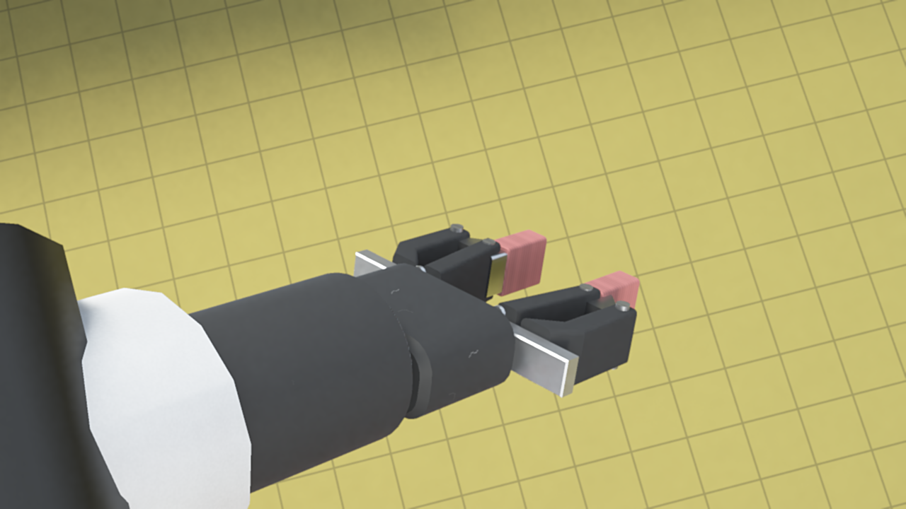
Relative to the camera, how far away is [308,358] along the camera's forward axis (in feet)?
1.281

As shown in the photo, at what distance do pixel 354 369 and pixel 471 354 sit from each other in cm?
4.4

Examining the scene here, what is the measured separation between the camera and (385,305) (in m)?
0.416

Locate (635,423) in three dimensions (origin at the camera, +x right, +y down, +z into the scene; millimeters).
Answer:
(85, 79, 688)

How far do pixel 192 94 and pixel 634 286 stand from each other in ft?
1.072

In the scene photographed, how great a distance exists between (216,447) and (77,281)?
0.380 meters

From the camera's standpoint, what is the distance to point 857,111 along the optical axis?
28.91 inches

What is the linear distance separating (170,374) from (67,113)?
1.369 ft

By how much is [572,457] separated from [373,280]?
10.16 inches

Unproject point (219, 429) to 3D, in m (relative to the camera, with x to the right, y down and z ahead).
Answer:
(-0.056, 0.042, 0.354)

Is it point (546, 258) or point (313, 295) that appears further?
point (546, 258)

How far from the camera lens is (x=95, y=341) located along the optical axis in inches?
13.67

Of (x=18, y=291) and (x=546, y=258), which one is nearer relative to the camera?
(x=18, y=291)

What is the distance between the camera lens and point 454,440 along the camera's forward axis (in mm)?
686

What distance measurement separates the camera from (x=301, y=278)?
2.328ft

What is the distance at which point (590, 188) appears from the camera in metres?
0.723

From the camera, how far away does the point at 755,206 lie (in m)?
0.720

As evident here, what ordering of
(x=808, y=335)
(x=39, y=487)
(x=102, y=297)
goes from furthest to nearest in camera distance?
1. (x=808, y=335)
2. (x=102, y=297)
3. (x=39, y=487)

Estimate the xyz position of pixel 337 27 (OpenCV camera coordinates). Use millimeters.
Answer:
(-59, -116, 749)

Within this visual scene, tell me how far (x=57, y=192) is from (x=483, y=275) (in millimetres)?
307

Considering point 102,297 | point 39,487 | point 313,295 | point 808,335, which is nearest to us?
point 39,487

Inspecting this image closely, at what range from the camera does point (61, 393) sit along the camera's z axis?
1.059ft

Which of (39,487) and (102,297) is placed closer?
(39,487)
